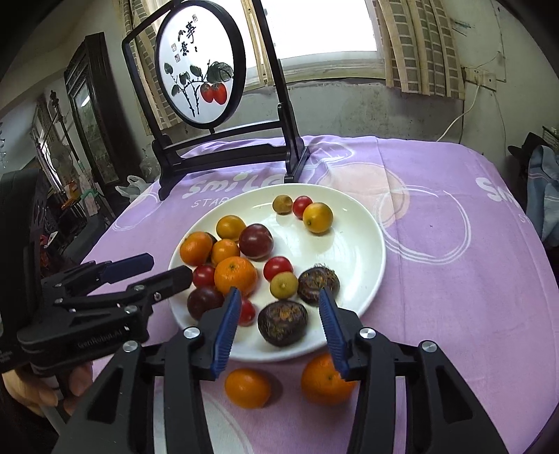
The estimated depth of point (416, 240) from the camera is 22.5 cm.
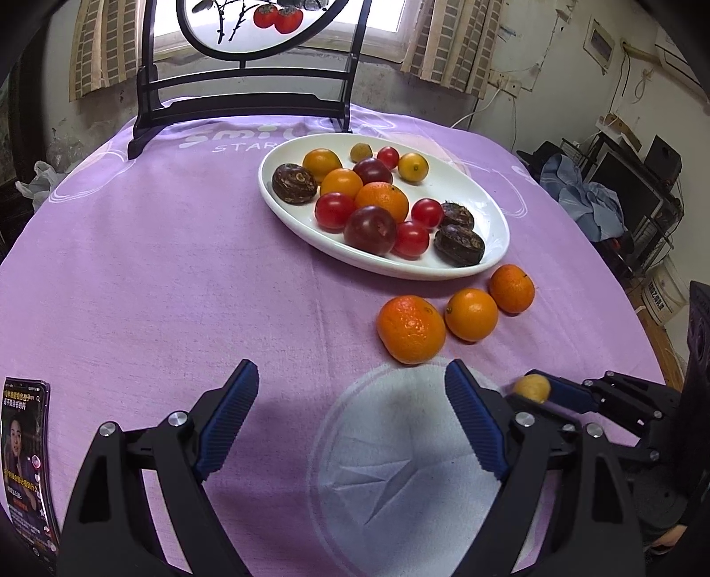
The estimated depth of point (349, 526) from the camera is 10.0 cm.
